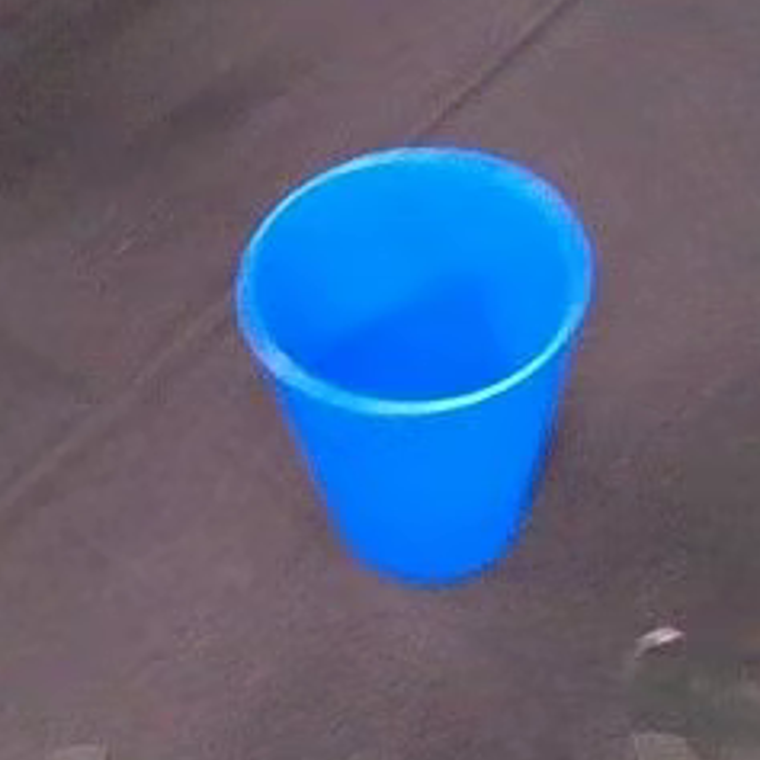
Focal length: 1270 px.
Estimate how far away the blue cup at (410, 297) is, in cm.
27.4
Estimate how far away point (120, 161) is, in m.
0.387
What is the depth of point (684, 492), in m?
0.295
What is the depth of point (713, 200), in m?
0.348
